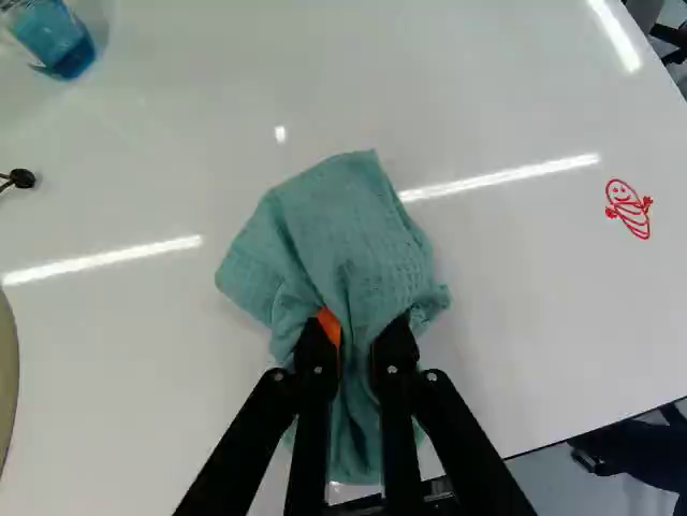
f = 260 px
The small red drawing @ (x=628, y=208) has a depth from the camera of 224 mm.
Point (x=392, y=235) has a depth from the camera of 145 mm.
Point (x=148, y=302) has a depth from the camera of 214 mm.
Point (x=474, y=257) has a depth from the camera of 218 mm.
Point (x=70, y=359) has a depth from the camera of 206 mm.
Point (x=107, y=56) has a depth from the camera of 269 mm.
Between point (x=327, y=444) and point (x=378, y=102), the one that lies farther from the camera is point (x=378, y=102).
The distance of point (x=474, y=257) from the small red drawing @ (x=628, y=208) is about 152 mm.
